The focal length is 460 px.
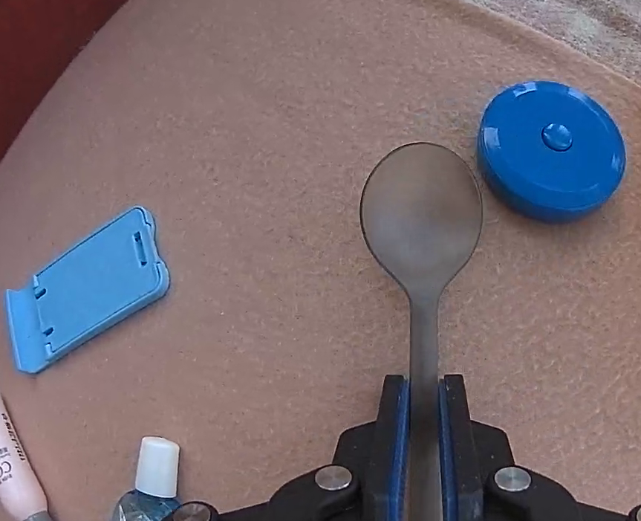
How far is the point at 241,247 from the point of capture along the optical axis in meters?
0.152

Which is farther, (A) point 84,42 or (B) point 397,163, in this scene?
(A) point 84,42

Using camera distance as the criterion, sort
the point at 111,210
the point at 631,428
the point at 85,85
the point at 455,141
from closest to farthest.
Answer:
1. the point at 631,428
2. the point at 455,141
3. the point at 111,210
4. the point at 85,85

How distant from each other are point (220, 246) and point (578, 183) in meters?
0.118

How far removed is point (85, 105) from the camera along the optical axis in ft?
0.634

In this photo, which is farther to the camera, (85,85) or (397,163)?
(85,85)

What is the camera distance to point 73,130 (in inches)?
7.47

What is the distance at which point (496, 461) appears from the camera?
81 mm

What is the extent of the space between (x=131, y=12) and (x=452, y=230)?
20.9cm

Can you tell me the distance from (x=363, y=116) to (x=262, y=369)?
0.304ft

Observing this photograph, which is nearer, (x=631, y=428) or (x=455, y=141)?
(x=631, y=428)

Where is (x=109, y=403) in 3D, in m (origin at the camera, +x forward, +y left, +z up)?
(0.146, 0.078, -0.049)

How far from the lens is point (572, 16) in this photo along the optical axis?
0.159 m

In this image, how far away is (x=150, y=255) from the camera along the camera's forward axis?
6.07 inches

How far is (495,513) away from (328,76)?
0.155 metres

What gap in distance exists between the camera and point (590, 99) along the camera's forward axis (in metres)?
0.129

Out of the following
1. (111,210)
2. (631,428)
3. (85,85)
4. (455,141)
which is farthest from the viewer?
(85,85)

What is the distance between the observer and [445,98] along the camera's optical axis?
0.506 feet

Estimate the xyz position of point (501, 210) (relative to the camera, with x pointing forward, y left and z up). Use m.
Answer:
(0.137, -0.057, 0.016)

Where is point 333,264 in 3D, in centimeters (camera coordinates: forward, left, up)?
(14.4, -0.4, -0.1)

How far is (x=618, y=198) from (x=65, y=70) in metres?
0.268

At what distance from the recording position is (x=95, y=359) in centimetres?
15.2

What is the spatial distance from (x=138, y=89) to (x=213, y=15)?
0.049 metres
